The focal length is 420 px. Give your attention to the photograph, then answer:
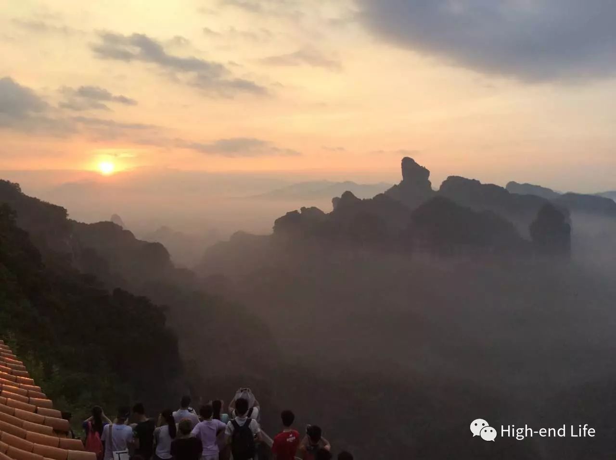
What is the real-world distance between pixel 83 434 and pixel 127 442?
11.6 ft

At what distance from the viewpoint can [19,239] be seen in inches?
1240

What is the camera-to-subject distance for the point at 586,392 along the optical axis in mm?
62469

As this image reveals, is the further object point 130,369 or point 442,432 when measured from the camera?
point 442,432

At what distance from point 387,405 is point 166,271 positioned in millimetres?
45603

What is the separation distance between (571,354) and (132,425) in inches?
3563

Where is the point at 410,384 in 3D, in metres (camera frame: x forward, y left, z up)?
(60.56, -14.87, -22.46)

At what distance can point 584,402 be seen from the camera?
197 ft

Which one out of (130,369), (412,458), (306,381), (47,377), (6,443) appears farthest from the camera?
(306,381)

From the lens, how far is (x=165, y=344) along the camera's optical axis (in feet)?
132

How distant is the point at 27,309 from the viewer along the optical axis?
2158cm

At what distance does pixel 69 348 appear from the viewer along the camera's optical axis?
24.9 m

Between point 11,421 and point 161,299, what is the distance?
59.3 metres

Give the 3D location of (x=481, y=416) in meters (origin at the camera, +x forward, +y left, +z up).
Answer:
(56.78, -23.58, -25.45)

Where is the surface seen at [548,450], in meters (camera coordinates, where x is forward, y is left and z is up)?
(51.50, -29.78, -27.25)

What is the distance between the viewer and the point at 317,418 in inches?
2019

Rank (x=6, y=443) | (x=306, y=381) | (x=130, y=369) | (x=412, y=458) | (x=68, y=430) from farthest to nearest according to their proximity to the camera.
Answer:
1. (x=306, y=381)
2. (x=412, y=458)
3. (x=130, y=369)
4. (x=68, y=430)
5. (x=6, y=443)

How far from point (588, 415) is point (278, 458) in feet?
218

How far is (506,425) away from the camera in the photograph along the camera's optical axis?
55.7 metres

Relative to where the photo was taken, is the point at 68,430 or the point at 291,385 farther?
the point at 291,385

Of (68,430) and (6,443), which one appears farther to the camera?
(68,430)

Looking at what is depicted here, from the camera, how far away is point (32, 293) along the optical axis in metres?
27.1

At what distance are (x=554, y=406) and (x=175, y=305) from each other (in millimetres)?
58014
